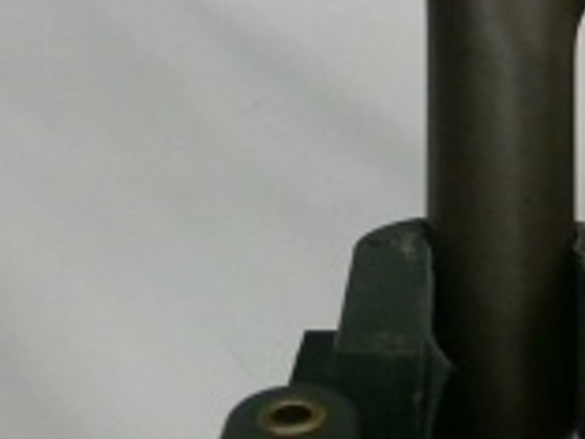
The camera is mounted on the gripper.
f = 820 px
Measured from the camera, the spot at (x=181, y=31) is 33.5cm away.
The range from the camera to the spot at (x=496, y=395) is 7.8cm.
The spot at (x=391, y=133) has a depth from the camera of 30.2cm.
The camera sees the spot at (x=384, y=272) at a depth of 8.0cm.
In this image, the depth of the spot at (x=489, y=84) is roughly 7.9cm.
